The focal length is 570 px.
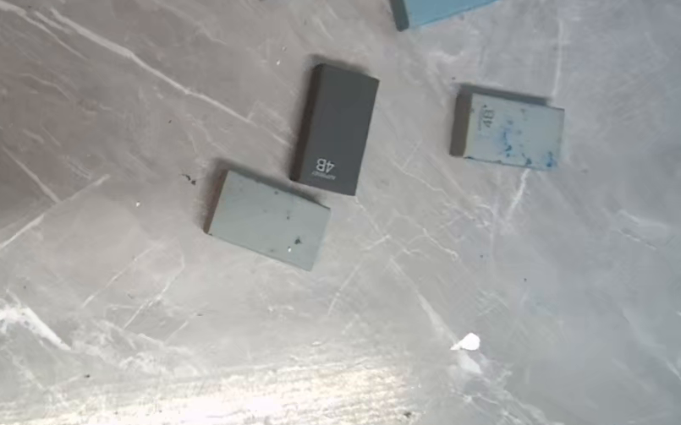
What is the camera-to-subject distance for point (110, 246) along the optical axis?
0.202m

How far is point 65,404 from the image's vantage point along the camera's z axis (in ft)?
0.653

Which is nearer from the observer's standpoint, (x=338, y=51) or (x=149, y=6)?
(x=149, y=6)

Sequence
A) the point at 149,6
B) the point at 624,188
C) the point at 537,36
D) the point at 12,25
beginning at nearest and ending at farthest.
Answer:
the point at 12,25 < the point at 149,6 < the point at 537,36 < the point at 624,188

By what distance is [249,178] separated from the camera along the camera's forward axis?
22.4 cm

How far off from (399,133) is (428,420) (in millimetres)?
116

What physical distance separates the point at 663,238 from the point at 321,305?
16.9cm

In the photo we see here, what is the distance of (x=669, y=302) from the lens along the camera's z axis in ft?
1.034

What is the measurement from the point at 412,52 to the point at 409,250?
7.7 centimetres

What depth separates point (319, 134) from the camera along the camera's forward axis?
225 millimetres

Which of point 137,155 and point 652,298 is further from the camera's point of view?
point 652,298

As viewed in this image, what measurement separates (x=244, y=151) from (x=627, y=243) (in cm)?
18.5

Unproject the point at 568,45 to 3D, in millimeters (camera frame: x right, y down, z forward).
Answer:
(94, -69, 282)

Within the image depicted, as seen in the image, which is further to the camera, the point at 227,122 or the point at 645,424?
the point at 645,424

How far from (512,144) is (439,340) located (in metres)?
0.083

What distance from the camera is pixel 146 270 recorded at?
8.23 inches

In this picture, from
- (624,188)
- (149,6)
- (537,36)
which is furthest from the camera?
(624,188)

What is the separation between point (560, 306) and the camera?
0.290m

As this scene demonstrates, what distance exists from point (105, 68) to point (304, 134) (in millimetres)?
80

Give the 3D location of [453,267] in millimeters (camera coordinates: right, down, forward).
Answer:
(44, 22, 266)

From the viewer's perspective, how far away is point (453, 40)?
259 millimetres

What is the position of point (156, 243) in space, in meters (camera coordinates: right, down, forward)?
(-0.071, 0.011, 0.210)

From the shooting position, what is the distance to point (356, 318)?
248 mm
